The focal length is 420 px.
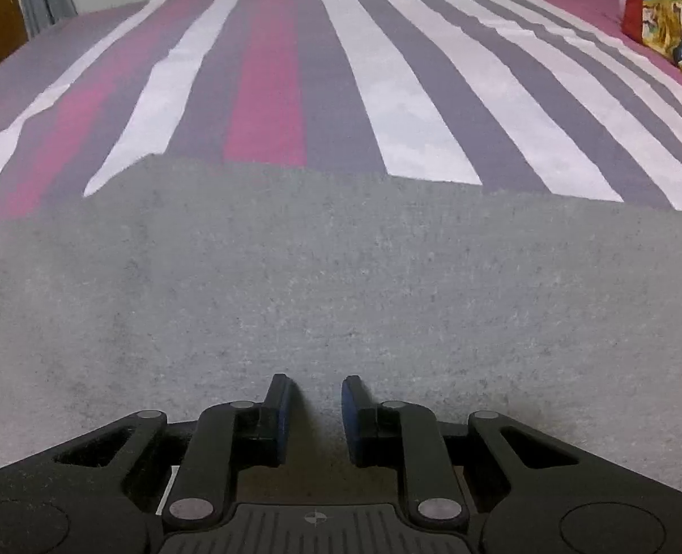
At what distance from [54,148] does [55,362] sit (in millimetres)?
258

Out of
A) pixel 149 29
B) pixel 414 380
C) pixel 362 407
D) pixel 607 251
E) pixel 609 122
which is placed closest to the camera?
pixel 362 407

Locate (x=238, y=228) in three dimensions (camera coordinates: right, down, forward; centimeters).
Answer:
(-5.3, -2.5, 21.0)

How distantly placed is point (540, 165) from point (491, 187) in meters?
0.05

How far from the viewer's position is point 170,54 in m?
0.44

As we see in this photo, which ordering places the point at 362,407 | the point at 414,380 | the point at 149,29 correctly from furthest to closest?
the point at 149,29 → the point at 414,380 → the point at 362,407

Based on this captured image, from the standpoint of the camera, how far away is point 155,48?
0.47 metres

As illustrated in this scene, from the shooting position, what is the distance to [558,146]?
278mm

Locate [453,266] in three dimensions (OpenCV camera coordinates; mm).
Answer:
(53, -5, 192)

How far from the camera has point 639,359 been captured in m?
0.16

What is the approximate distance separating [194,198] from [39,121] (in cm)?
31.5

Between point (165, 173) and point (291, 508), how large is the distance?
0.783ft

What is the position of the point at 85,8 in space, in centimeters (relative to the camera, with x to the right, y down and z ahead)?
(-97.1, -106.4, 117.7)

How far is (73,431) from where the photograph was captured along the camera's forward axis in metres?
0.14

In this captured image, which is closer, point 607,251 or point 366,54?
point 607,251

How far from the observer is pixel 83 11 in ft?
3.88

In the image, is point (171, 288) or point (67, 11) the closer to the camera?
point (171, 288)

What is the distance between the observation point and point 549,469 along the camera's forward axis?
67mm

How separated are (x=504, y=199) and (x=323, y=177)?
0.341 ft

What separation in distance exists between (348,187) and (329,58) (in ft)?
0.76

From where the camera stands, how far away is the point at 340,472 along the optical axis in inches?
5.07

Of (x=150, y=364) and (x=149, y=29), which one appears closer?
(x=150, y=364)

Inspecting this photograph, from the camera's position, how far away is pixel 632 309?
0.569 ft
